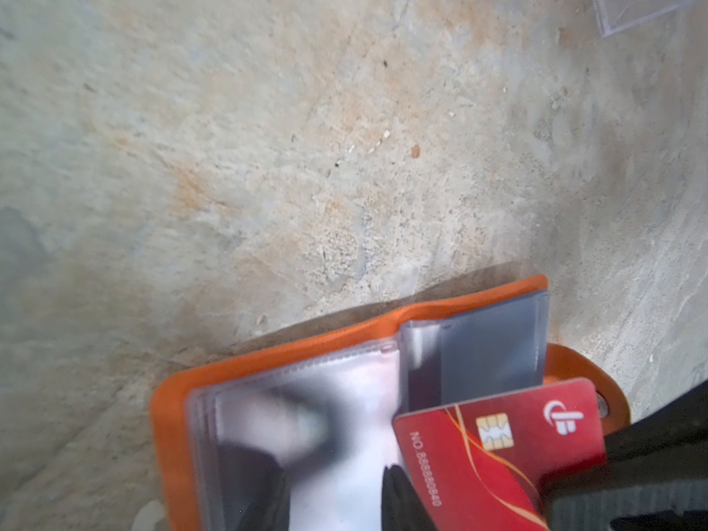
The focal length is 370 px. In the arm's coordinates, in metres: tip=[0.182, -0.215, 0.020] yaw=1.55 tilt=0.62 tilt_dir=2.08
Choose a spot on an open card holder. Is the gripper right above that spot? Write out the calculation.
Open card holder: at (170, 439)
Going straight down, the gripper lands at: (307, 462)
Offset right in the picture ~ -0.034 m
Offset up in the picture ~ 0.016 m
Picture right, in the arm's axes = (cos(yaw), sin(yaw)) = (cos(1.55), sin(1.55)) = (0.021, 1.000)
Picture up, in the arm's axes = (-sin(yaw), cos(yaw)) = (-1.000, 0.021)
Move = offset right * picture right + offset up * picture up = -0.034 * (0.021, 1.000) + 0.016 * (-1.000, 0.021) = (-0.017, -0.034) m
New position = tip + move = (0.182, -0.215) + (-0.017, -0.034) = (0.165, -0.249) m
Distance to move = sqrt((-0.017)**2 + (-0.034)**2) = 0.038 m
Lined up (within 0.02 m)? 0.038 >= 0.02, so no
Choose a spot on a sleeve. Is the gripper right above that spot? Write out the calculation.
Sleeve: at (340, 439)
Going straight down, the gripper lands at: (307, 462)
Offset right in the picture ~ 0.011 m
Offset up in the picture ~ 0.003 m
Picture right, in the arm's axes = (cos(yaw), sin(yaw)) = (cos(1.55), sin(1.55)) = (0.021, 1.000)
Picture up, in the arm's axes = (-sin(yaw), cos(yaw)) = (-1.000, 0.021)
Move = offset right * picture right + offset up * picture up = 0.011 * (0.021, 1.000) + 0.003 * (-1.000, 0.021) = (-0.003, 0.011) m
New position = tip + move = (0.182, -0.215) + (-0.003, 0.011) = (0.179, -0.204) m
Distance to move = sqrt((-0.003)**2 + 0.011**2) = 0.011 m
Lined up (within 0.02 m)? 0.011 < 0.02, so yes
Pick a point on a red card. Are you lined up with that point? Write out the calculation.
Red card: at (499, 455)
Going straight down, the gripper lands at: (307, 462)
Offset right in the picture ~ 0.050 m
Offset up in the picture ~ -0.002 m
Picture right, in the arm's axes = (cos(yaw), sin(yaw)) = (cos(1.55), sin(1.55)) = (0.021, 1.000)
Picture up, in the arm's axes = (-sin(yaw), cos(yaw)) = (-1.000, 0.021)
Move = offset right * picture right + offset up * picture up = 0.050 * (0.021, 1.000) + (-0.002) * (-1.000, 0.021) = (0.003, 0.050) m
New position = tip + move = (0.182, -0.215) + (0.003, 0.050) = (0.185, -0.165) m
Distance to move = sqrt(0.003**2 + 0.050**2) = 0.050 m
Lined up (within 0.02 m)? 0.050 >= 0.02, so no
